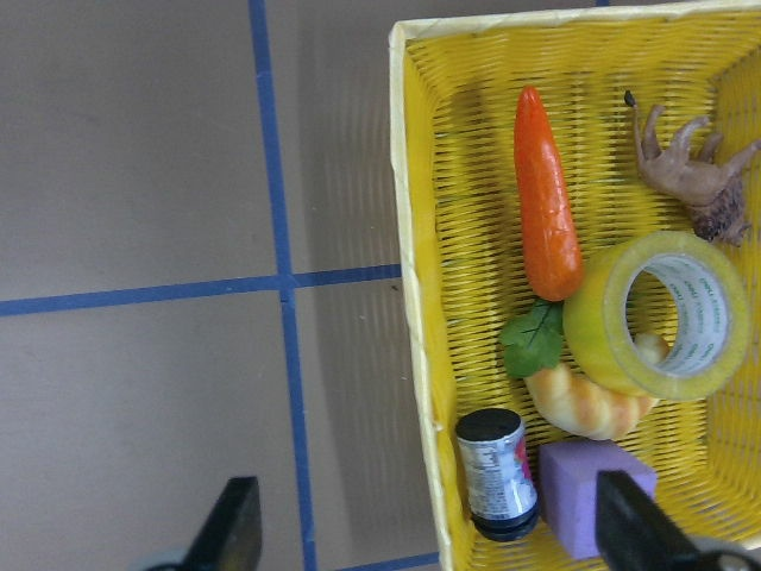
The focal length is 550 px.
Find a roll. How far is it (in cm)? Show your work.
Pixel: (704, 284)
Edges: (656, 232), (656, 396)
Apparent span = 396 - 232 = 164 px
Physical span ≈ 10.6 cm
Distance from the camera = focal length · physical span / apparent span = 550 · 10.6 / 164 = 35.5 cm
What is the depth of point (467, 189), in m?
0.384
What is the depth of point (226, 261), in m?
0.375
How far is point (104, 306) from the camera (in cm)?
36.7
